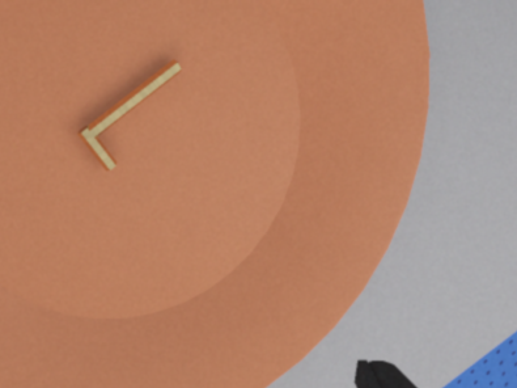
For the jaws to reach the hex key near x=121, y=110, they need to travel 1.1 centimeters left, 1.5 centimeters up and 11.2 centimeters forward.
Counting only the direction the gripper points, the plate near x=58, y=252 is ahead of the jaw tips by 10.5 centimeters.
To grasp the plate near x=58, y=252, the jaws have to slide left.
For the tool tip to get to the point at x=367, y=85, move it 7.7 centimeters right, 1.8 centimeters up and 14.2 centimeters forward.
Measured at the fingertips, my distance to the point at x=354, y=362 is 21.3 centimeters.
